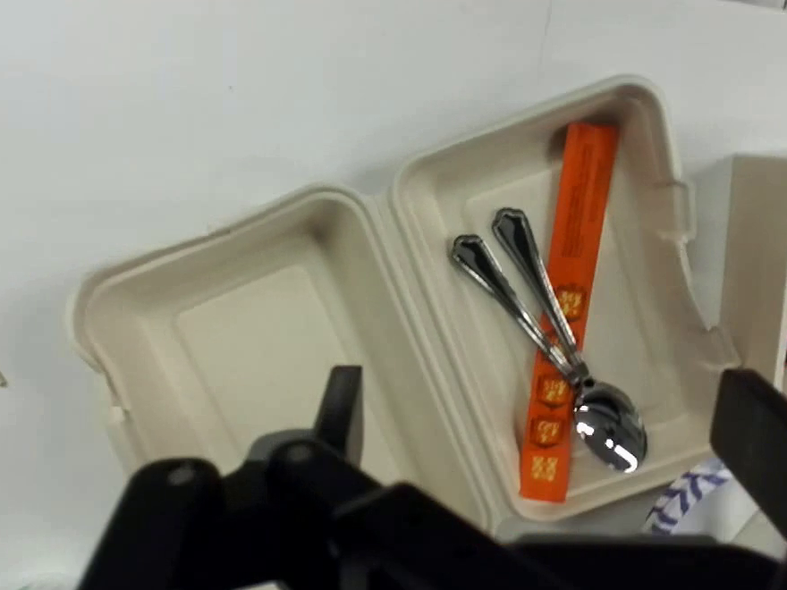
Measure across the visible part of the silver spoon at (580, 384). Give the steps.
Physical span ≈ 17.0 cm
Edges: (473, 235), (639, 465)
Span in pixels = √((639 − 473)² + (465 − 235)²) = 284 px
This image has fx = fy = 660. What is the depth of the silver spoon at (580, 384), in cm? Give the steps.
Depth = focal length × physical span ÷ span in pixels = 660 × 17.0 ÷ 284 = 39.5 cm
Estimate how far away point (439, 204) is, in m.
0.362
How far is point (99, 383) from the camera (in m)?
0.323
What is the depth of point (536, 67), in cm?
34.4
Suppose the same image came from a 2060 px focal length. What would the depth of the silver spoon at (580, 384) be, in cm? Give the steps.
Depth = focal length × physical span ÷ span in pixels = 2060 × 17.0 ÷ 284 = 123.3 cm
